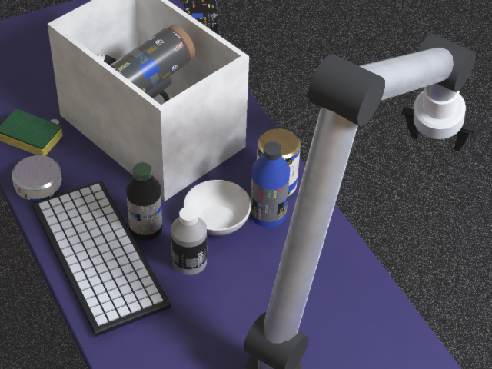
- Find the depth of the jar located at (156, 58).
- 1.77 m
- How far does the camera sit from the sponge located at (30, 132)?
- 1.89 m
- How far does the camera sit from the bottle located at (270, 187)?
- 1.71 m
- In this picture, how far from the camera is the keyboard located at (100, 257)?
- 1.71 m
